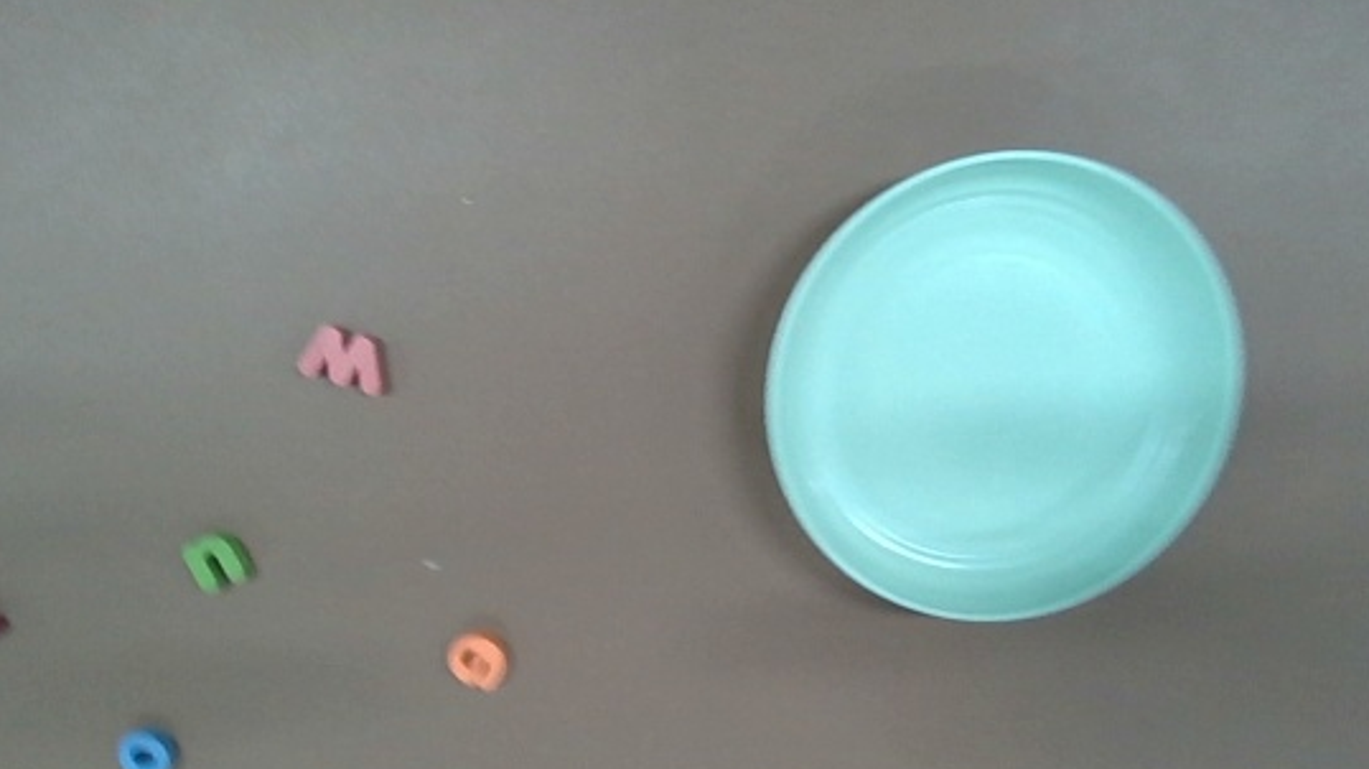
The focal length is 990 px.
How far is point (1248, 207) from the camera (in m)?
0.416
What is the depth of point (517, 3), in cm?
39.4
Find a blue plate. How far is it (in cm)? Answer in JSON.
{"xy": [1008, 352], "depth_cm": 42.8}
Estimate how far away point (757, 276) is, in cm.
42.4
